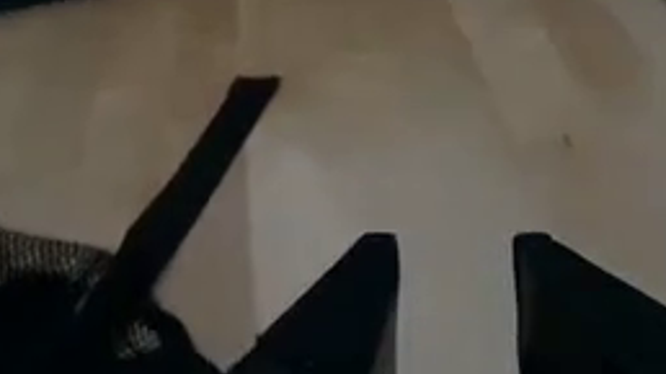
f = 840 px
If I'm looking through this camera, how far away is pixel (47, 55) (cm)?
Around 53.3 cm
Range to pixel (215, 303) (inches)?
Around 14.0 in
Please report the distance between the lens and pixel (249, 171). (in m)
Around 0.416 m
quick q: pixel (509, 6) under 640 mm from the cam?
Yes
